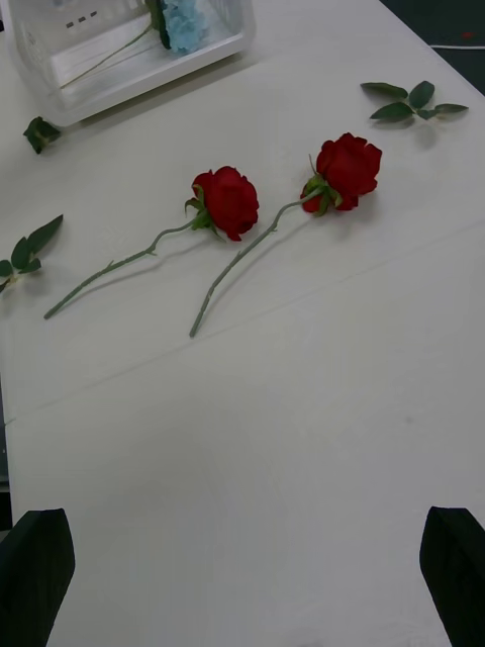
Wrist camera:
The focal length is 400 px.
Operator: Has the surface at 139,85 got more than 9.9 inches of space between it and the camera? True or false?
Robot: true
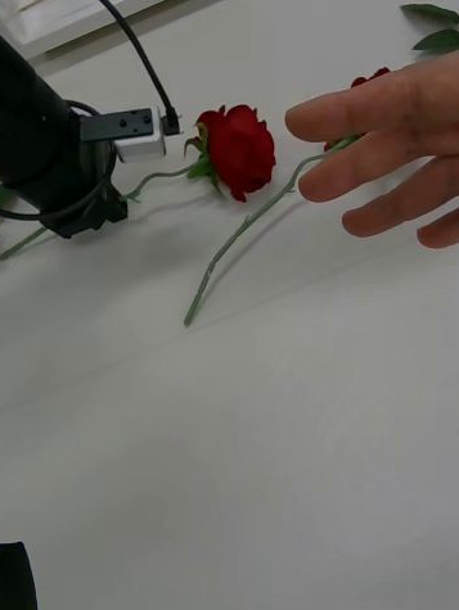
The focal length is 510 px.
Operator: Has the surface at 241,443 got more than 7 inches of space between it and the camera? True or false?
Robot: true
